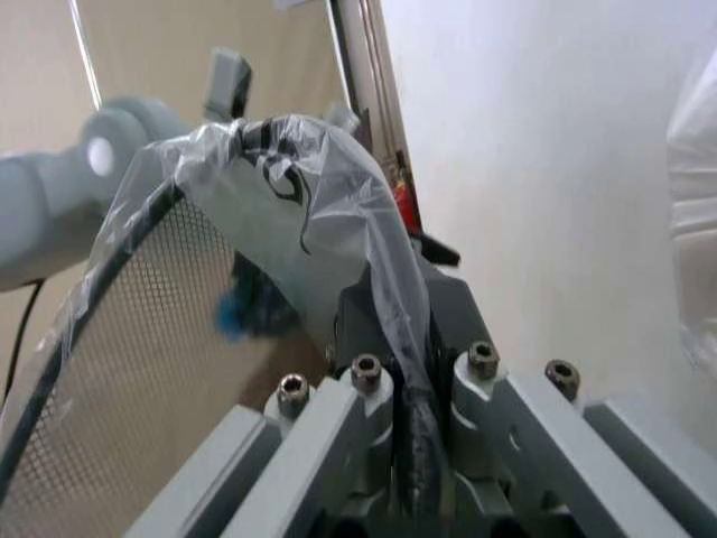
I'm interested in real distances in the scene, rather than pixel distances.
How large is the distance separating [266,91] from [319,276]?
200.5cm

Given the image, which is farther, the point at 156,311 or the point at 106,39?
the point at 106,39

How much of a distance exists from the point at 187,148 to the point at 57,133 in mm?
1948

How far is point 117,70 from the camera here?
1732 mm

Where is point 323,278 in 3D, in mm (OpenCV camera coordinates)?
(-13, 2, 154)

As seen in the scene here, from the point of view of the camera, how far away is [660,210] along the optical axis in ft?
1.379

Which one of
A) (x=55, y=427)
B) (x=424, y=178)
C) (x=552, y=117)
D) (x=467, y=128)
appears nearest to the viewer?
(x=55, y=427)

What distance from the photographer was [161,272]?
0.623 ft

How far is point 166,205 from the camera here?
18.4 centimetres

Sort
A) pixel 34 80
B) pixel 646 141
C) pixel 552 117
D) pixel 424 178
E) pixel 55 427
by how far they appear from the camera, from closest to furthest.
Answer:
1. pixel 55 427
2. pixel 646 141
3. pixel 552 117
4. pixel 424 178
5. pixel 34 80

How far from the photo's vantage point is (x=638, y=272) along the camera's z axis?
46.1 cm

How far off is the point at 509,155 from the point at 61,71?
196.0 cm

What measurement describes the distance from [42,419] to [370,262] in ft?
0.610

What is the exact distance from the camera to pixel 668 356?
44.7 centimetres

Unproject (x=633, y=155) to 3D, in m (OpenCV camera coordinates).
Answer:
(0.337, -0.104, 0.436)

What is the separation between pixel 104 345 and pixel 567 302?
0.609 m

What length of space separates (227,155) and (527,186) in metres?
0.566

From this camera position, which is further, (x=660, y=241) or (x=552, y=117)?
(x=552, y=117)

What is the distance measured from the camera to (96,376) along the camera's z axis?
189mm

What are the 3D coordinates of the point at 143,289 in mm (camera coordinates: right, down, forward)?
(-110, 8, 190)

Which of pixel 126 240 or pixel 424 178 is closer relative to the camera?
pixel 126 240

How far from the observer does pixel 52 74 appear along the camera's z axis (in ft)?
5.333

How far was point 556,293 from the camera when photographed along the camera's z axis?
59.6cm
